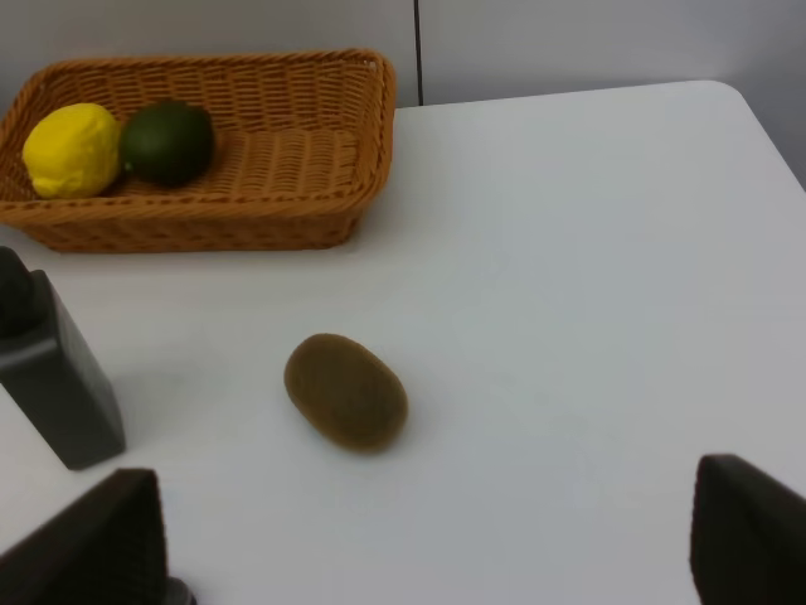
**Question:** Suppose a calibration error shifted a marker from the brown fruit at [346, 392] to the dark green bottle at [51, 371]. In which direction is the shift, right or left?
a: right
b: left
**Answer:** b

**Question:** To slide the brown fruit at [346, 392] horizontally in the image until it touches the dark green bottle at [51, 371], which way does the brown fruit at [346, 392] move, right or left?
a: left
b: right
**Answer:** a

